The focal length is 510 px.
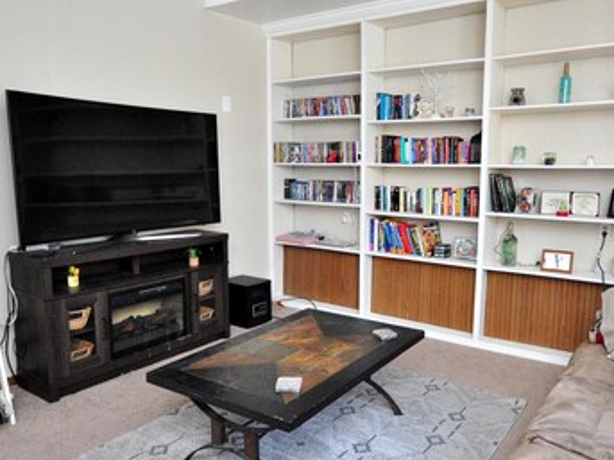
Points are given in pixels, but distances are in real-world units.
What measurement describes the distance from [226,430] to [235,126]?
2.66 metres

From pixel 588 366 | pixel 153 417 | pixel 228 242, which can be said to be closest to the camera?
pixel 588 366

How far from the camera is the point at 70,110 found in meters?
3.09

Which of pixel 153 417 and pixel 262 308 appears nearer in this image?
pixel 153 417

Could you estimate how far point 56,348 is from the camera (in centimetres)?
290

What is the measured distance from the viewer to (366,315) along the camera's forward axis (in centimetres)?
420

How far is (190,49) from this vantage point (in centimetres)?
393

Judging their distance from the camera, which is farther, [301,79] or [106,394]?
[301,79]

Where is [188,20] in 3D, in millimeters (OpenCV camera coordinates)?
(-869, -1571, 3892)

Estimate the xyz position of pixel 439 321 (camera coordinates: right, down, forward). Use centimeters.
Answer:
(102, 69, 384)

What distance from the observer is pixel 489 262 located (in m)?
3.55

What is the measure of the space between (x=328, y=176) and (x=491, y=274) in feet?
5.78

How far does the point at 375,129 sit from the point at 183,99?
4.90 ft

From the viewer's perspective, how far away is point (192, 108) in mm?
3987

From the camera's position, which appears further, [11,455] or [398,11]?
[398,11]

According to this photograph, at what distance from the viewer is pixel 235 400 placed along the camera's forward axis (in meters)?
1.94

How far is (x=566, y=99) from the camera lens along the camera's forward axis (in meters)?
3.21

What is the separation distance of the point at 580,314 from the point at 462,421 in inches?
48.2

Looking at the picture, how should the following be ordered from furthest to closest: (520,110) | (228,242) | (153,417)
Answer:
(228,242)
(520,110)
(153,417)

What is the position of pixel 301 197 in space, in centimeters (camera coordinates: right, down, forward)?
(-3, -29, 460)

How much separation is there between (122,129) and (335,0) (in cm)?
179

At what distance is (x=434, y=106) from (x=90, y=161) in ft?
8.05

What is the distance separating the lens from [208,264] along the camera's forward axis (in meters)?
3.70
